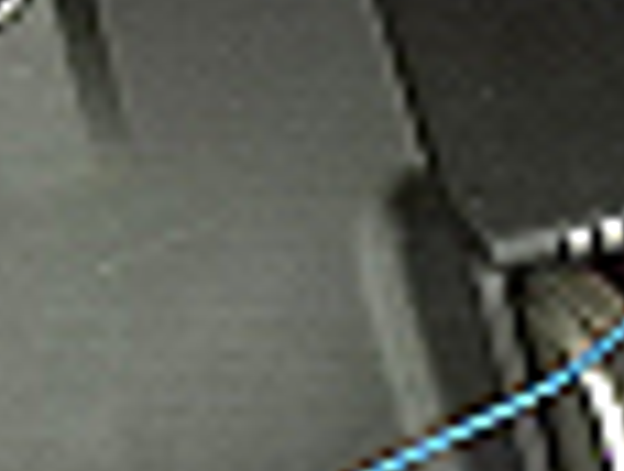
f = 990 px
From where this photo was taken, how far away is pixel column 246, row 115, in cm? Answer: 42.4cm
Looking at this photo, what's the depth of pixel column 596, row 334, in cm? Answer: 37.3cm
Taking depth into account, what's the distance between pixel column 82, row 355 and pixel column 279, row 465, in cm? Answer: 8.8cm
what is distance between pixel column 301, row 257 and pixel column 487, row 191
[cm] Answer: 9.9cm
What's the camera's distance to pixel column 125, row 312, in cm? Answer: 40.7cm
